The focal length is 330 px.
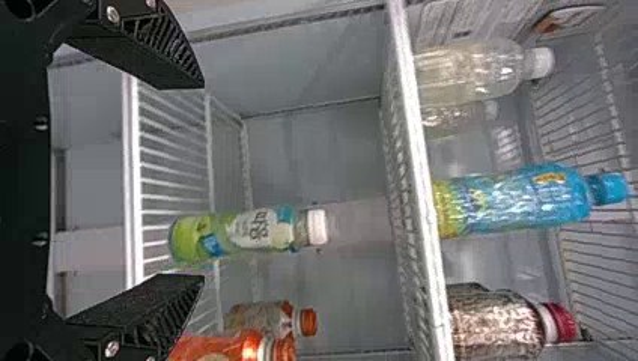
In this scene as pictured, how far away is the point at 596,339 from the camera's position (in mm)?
525

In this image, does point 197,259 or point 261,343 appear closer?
point 261,343

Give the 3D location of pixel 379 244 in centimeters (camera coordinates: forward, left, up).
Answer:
(62.4, -10.6, -12.5)

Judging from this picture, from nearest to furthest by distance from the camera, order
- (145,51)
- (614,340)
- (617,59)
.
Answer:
(145,51) < (617,59) < (614,340)

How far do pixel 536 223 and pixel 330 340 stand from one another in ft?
1.462

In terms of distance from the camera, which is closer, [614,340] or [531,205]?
[531,205]

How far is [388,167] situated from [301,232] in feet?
0.989

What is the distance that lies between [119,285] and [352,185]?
0.550 meters

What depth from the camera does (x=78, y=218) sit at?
73.4 centimetres

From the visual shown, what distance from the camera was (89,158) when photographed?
739 millimetres

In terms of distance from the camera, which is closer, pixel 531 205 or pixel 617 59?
pixel 531 205

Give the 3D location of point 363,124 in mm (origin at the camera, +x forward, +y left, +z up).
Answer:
(655, -79, 110)

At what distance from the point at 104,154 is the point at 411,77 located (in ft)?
2.376

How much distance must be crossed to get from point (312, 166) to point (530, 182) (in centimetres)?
41.4

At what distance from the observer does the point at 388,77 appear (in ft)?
1.466

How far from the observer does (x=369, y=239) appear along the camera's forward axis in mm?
622

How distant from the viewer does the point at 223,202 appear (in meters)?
0.601

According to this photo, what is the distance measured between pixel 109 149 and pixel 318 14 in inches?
24.45

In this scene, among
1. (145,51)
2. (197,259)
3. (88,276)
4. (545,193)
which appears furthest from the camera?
(88,276)

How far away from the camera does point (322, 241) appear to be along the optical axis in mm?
366

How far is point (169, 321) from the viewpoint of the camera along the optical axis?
0.139 meters

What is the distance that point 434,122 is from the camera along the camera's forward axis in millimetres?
453

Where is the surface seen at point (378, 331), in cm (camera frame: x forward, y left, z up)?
(61.3, -10.2, -28.8)
